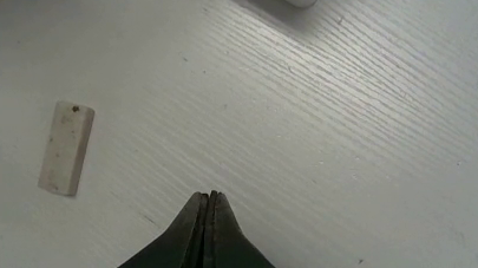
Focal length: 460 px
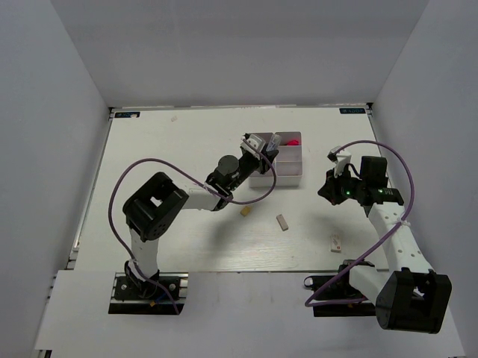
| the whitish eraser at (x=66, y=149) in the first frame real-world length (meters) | 0.055 |
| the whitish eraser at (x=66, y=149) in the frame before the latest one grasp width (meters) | 0.023 |
